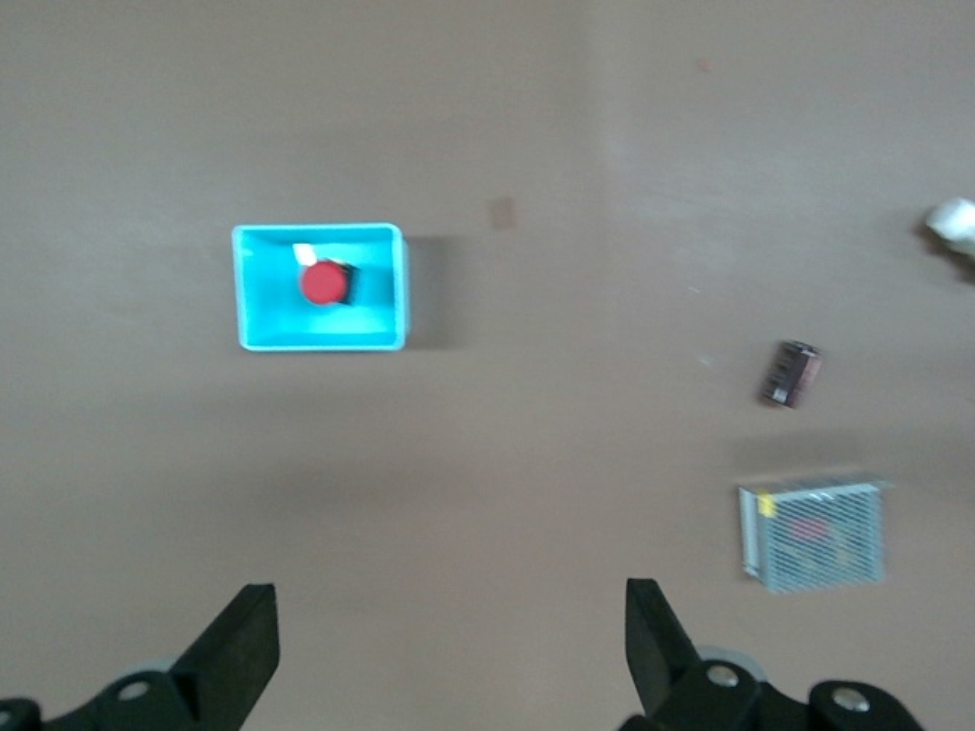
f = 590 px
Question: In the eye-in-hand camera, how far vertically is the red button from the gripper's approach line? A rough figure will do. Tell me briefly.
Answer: Looks like 11 cm up.

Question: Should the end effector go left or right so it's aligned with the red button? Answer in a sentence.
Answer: I'm going with left.

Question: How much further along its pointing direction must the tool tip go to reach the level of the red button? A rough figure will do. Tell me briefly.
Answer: Close to 35 cm.

